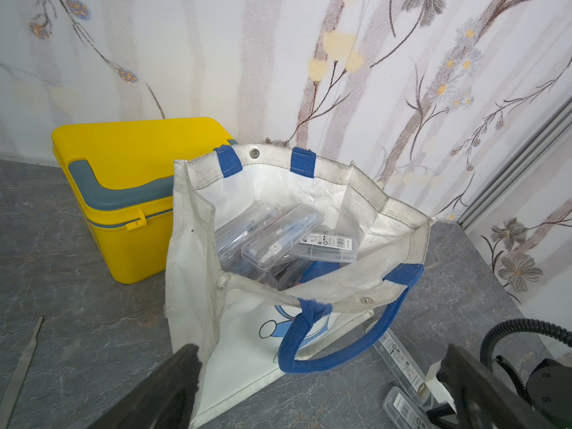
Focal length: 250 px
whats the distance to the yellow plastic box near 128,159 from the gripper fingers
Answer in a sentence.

Measured at the fingertips, my distance to the yellow plastic box near 128,159 is 327 mm.

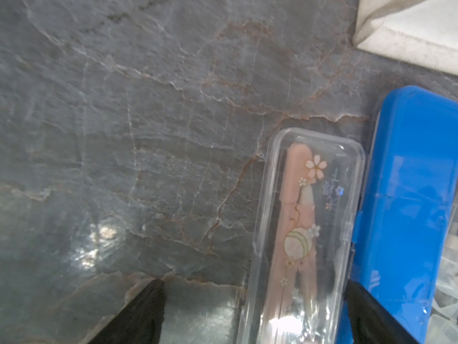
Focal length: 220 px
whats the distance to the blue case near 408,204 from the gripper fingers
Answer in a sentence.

Measured at the fingertips, my distance to the blue case near 408,204 is 84 mm.

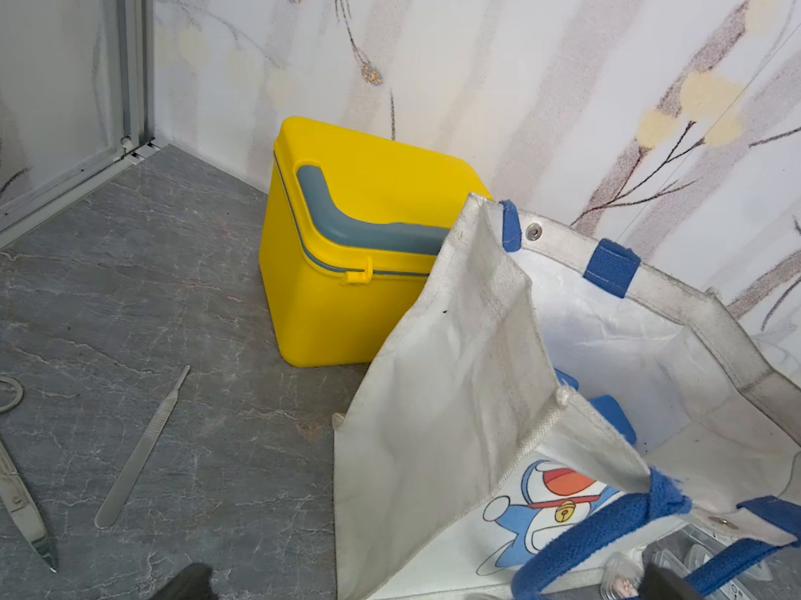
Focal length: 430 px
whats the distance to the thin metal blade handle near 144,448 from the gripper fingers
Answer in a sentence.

Measured at the fingertips, my distance to the thin metal blade handle near 144,448 is 280 mm.

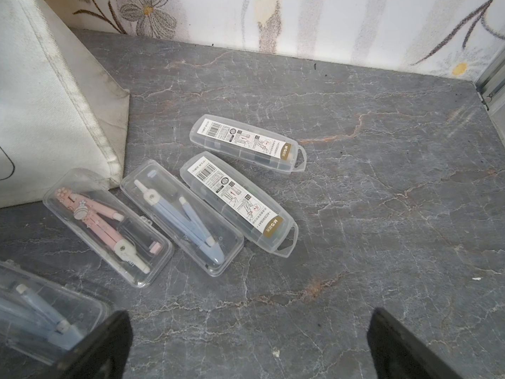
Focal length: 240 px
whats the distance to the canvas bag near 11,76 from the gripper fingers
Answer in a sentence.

Measured at the fingertips, my distance to the canvas bag near 11,76 is 245 mm.

